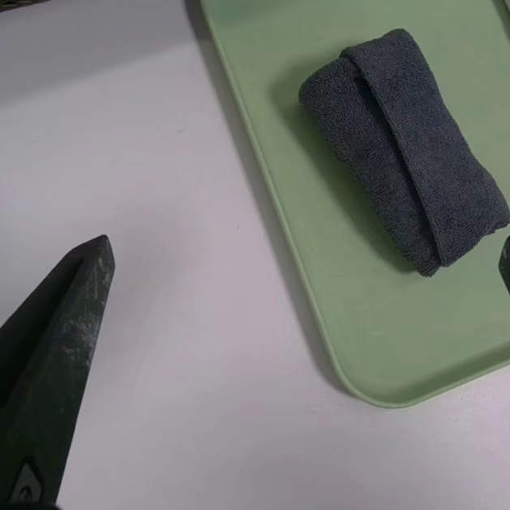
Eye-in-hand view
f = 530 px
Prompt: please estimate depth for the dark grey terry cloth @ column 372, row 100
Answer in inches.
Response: 9.9

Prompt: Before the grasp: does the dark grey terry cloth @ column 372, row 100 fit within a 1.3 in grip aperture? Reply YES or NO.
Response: NO.

